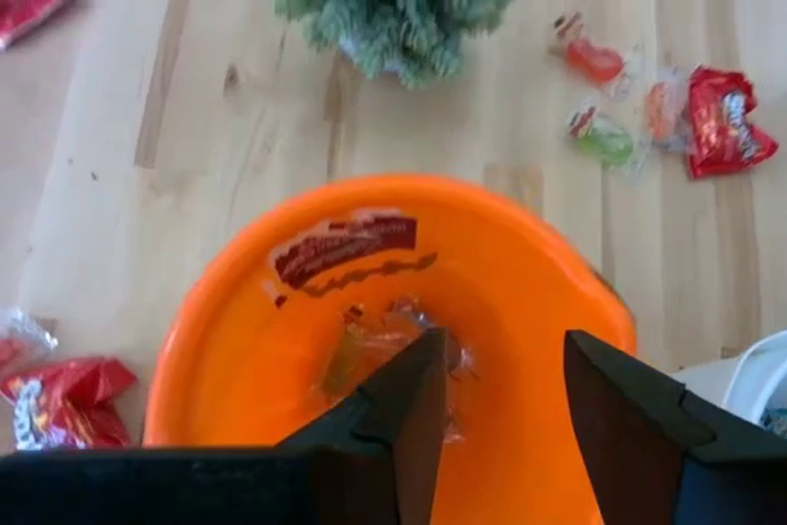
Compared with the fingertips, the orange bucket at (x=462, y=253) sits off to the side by 11 mm left.
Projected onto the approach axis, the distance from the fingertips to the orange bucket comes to 110 mm.
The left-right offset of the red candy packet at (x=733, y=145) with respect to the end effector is 187 mm right.
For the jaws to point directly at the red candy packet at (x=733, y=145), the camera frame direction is up.
